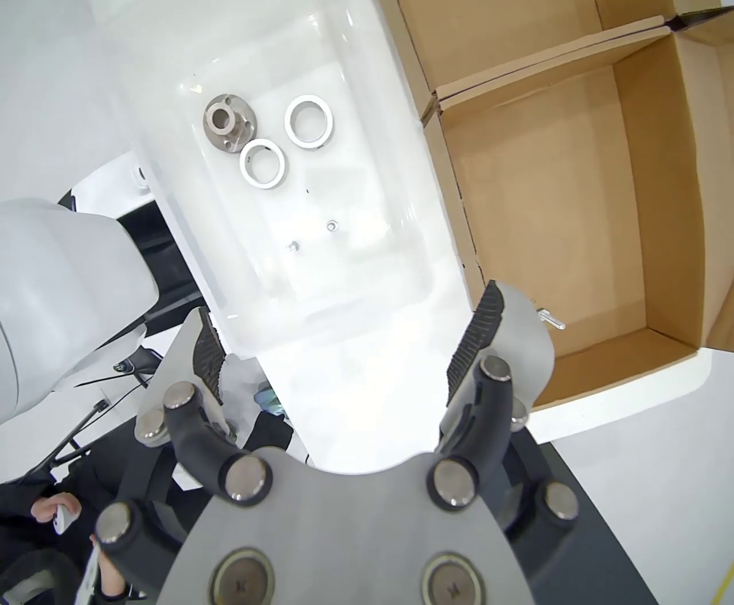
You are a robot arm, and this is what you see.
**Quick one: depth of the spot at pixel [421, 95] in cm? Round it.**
Around 23 cm.

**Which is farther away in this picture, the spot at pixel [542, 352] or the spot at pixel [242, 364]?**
The spot at pixel [242, 364].

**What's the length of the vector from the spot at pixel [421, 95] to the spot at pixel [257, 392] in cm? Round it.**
Around 110 cm.

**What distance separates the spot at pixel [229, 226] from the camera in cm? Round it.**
Around 32 cm.

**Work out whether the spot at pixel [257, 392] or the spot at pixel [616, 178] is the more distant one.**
The spot at pixel [257, 392].

